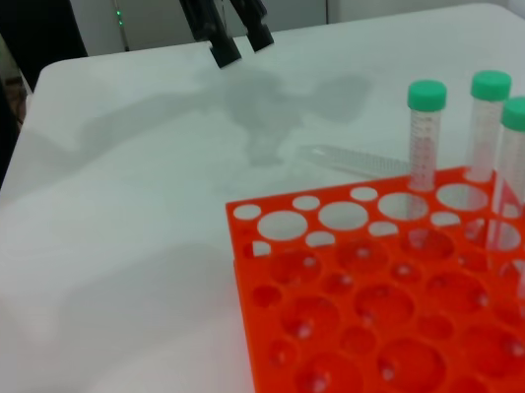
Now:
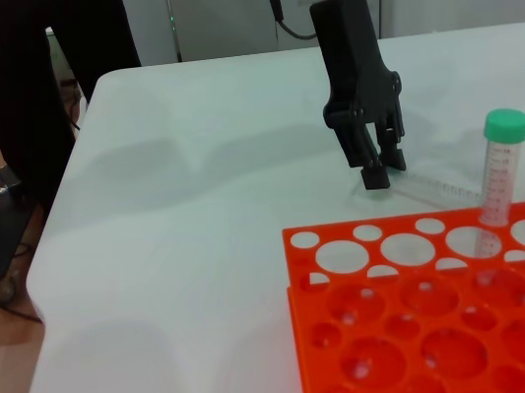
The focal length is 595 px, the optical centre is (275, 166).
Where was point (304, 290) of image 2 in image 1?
[247, 257]
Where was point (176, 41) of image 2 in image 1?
[124, 36]
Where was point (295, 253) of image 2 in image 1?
[238, 224]
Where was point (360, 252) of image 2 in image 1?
[300, 221]
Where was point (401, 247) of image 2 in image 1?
[337, 214]
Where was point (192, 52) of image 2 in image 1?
[141, 45]
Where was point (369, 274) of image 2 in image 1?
[308, 240]
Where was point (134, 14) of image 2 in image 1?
[79, 7]
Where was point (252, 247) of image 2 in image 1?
[200, 226]
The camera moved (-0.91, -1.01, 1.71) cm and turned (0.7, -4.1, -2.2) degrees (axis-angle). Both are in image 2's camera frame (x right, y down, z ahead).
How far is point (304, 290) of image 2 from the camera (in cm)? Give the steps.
Same point in image 1: (247, 257)
Lens distortion: small
Corrected for the turn = (247, 257) rotated by (-0.7, 4.1, 2.2) degrees = (286, 264)
Disparity in y = 264 − 290 = -26 px
Pixels from centre = 264 − 166 = 98 px
Depth = (focal length × move down − pixels from centre × move ahead) ÷ disparity = (595 × (-1.01) − 98 × 1.71) ÷ (-26) = (-600.95 − 167.58) ÷ (-26) = -768.53 ÷ (-26) = 29.6 cm
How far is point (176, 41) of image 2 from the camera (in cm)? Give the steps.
Same point in image 1: (124, 36)
Lens distortion: small
Corrected for the turn = (124, 36) rotated by (-0.7, 4.1, 2.2) degrees = (174, 41)
Disparity in x = 174 − 176 = -2 px, too small to triangulate
Estimated depth ≈ 189.3 cm
